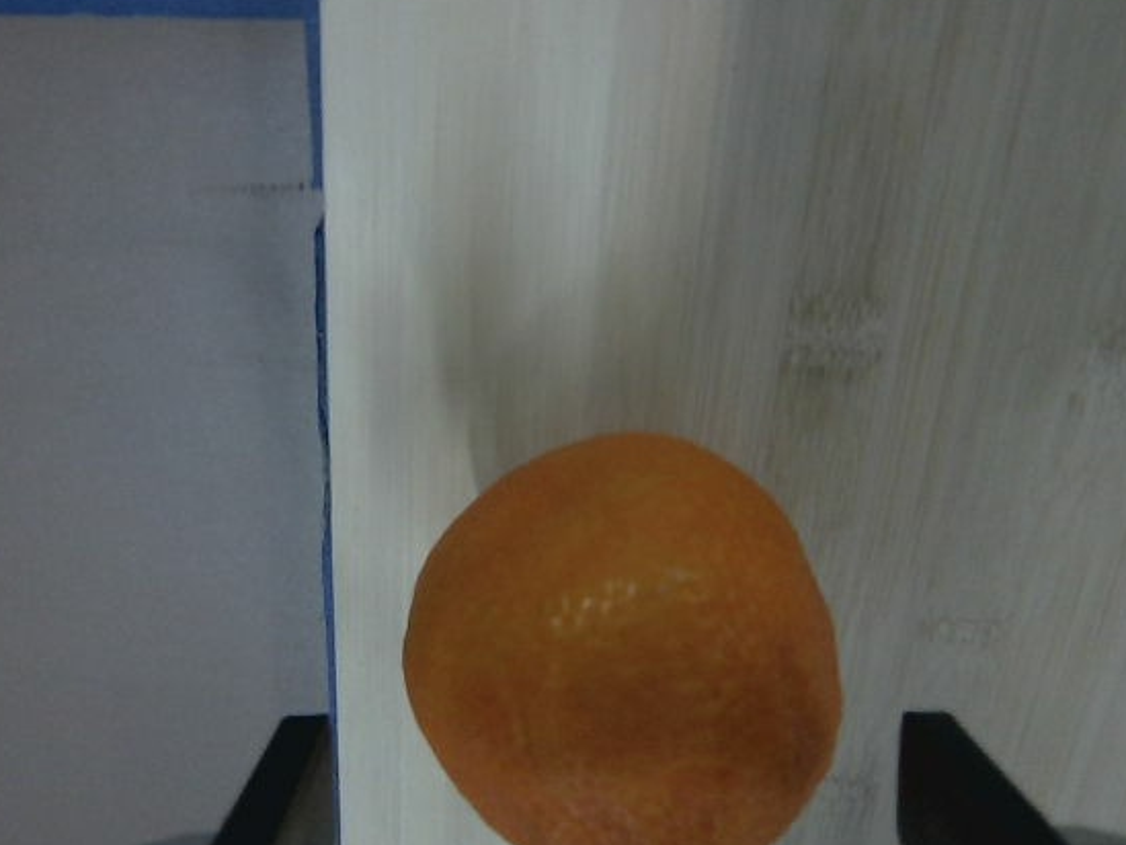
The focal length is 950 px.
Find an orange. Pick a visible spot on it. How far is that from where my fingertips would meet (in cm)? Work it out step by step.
Where the fingertips would meet: at (608, 740), depth ≈ 16.0 cm
Orange: at (622, 667), depth ≈ 14.0 cm
Ahead = object depth − fingertip depth = 14.0 − 16.0 = -2.0 cm
Right of the fingertips ≈ 0.1 cm
Down from the fingertips ≈ -1.8 cm
Total distance = √(ahead² + right² + down²) = √((-2.0)² + 0.1² + (-1.8)²) = 2.7 cm
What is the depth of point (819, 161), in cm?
17.1
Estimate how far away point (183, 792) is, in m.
0.251
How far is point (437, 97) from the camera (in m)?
0.172
